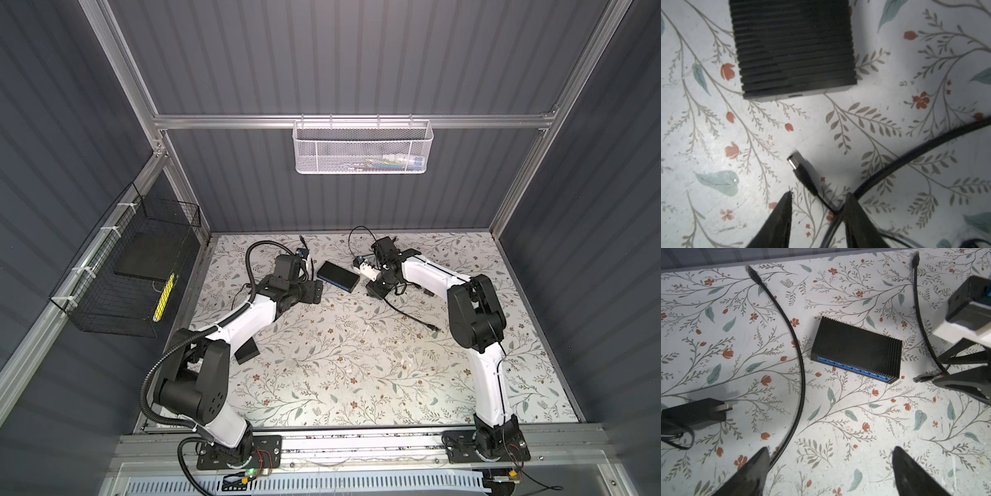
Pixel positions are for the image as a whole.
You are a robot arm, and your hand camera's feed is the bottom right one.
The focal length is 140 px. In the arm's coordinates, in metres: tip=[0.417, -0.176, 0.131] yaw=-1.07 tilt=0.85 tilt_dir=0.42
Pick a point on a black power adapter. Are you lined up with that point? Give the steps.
Black power adapter: pixel (695, 414)
Going straight down, the gripper lands at: (822, 444)
Gap right in the image ≈ -0.148 m
Gap up in the image ≈ 0.034 m
Image right, in the arm's axes = (cos(yaw), sin(yaw)) = (cos(-1.07), sin(-1.07)) = (0.480, -0.877)
Image up, in the arm's axes = (-sin(yaw), cos(yaw)) = (0.877, 0.480)
Move = gap right × image right + gap up × image up = -0.148 × (0.480, -0.877) + 0.034 × (0.877, 0.480) = (-0.041, 0.146) m
Target = tip + move = (0.417, -0.176) + (-0.041, 0.146) = (0.376, -0.030) m
Distance to move = √((-0.041)² + 0.146²) = 0.152 m
Lined up (within 0.02 m)? 0.152 ≥ 0.02, so no
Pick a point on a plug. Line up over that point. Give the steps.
Plug: pixel (921, 379)
Going straight down, the gripper lands at: (822, 444)
Gap right in the image ≈ 0.170 m
Gap up in the image ≈ 0.094 m
Image right, in the arm's axes = (cos(yaw), sin(yaw)) = (cos(-1.07), sin(-1.07)) = (0.480, -0.877)
Image up, in the arm's axes = (-sin(yaw), cos(yaw)) = (0.877, 0.480)
Move = gap right × image right + gap up × image up = 0.170 × (0.480, -0.877) + 0.094 × (0.877, 0.480) = (0.164, -0.104) m
Target = tip + move = (0.417, -0.176) + (0.164, -0.104) = (0.581, -0.280) m
Distance to move = √(0.164² + (-0.104)²) = 0.194 m
Lined up before moving (within 0.02 m)? 0.194 ≥ 0.02, so no
